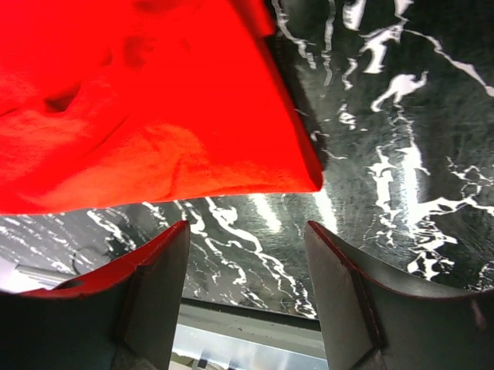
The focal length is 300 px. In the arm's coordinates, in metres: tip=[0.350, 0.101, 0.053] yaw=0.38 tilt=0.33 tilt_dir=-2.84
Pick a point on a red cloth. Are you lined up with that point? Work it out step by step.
Red cloth: at (136, 100)
Going straight down, the gripper lands at: (266, 178)
Gap right in the image: about -0.069 m
Gap up in the image: about 0.040 m
Image right, in the arm's axes = (cos(yaw), sin(yaw)) = (cos(0.38), sin(0.38)) = (0.929, 0.371)
Image up, in the arm's axes = (-sin(yaw), cos(yaw)) = (-0.371, 0.929)
Move = gap right * image right + gap up * image up = -0.069 * (0.929, 0.371) + 0.040 * (-0.371, 0.929) = (-0.079, 0.012) m
New position = tip + move = (0.350, 0.101) + (-0.079, 0.012) = (0.271, 0.113) m
Length of the move = sqrt((-0.079)^2 + 0.012^2) = 0.080 m
Lined up (within 0.02 m)? 0.080 >= 0.02, so no
